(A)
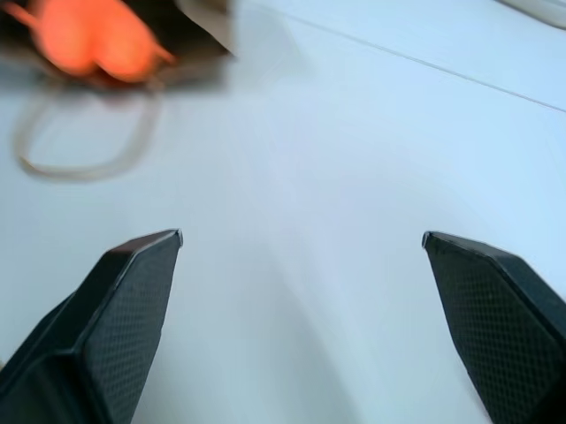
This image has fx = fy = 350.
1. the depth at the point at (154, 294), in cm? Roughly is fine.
8 centimeters
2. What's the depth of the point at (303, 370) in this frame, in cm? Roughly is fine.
15 centimeters
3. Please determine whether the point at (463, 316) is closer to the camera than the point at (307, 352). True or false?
true
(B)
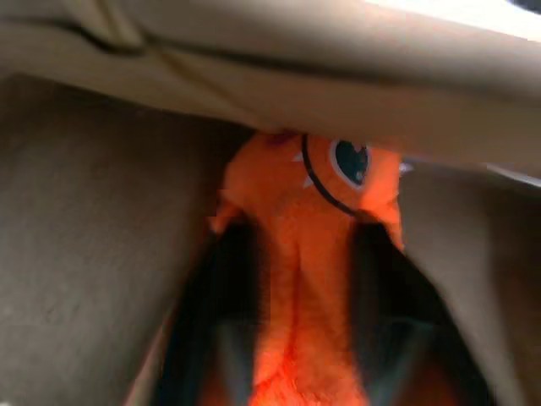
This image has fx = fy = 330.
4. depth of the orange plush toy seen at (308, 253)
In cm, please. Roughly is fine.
9 centimeters
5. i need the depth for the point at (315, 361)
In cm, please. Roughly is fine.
8 centimeters
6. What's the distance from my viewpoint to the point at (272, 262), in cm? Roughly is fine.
9 centimeters
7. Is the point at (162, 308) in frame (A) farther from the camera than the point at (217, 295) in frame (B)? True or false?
true
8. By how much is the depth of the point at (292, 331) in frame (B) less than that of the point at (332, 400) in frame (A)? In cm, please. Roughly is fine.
5 centimeters
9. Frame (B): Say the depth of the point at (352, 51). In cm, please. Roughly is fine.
6 centimeters
